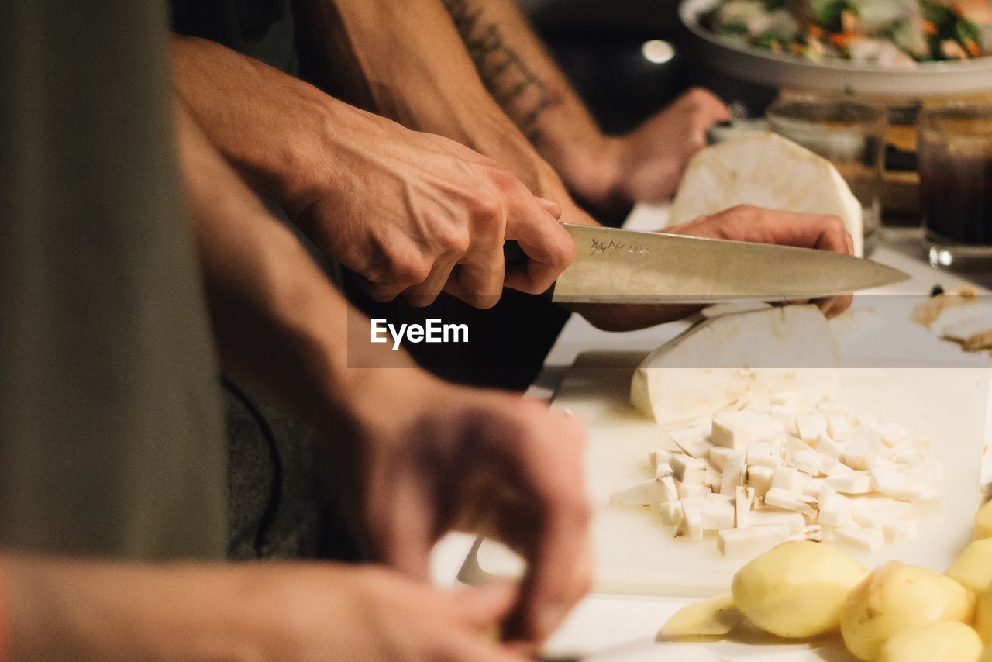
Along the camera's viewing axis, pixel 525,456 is 24.3 in out.
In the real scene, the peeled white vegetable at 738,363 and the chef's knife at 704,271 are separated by 3.1 in, point to point.
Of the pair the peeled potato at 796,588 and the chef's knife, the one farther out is the chef's knife.
